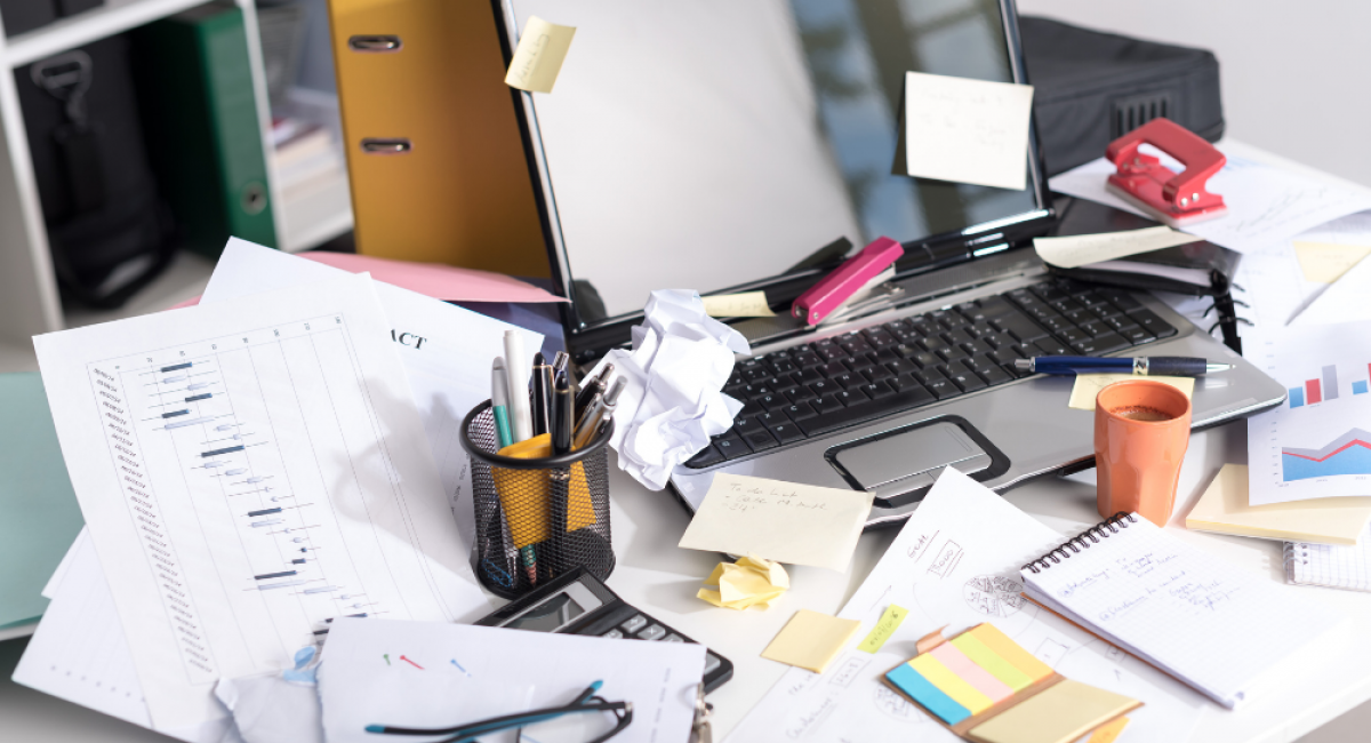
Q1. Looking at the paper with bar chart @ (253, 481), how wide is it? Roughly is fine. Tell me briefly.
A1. The paper with bar chart @ (253, 481): about 191 millimeters.

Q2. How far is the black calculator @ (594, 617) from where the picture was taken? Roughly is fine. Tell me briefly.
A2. It's roughly 717 millimeters from the lens.

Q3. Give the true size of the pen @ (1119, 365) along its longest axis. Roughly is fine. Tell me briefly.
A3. 136 millimeters.

